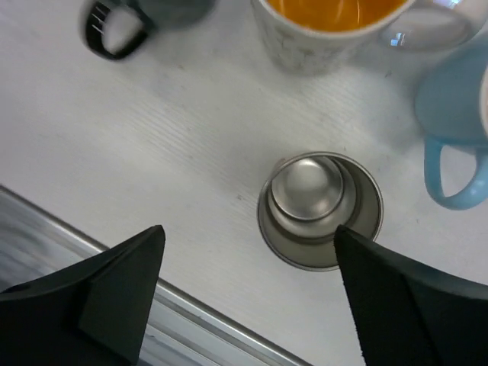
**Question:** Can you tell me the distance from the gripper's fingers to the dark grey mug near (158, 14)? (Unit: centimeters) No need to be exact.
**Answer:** roughly 16 centimetres

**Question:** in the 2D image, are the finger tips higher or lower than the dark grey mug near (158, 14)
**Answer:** lower

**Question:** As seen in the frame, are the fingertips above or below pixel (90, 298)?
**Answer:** above

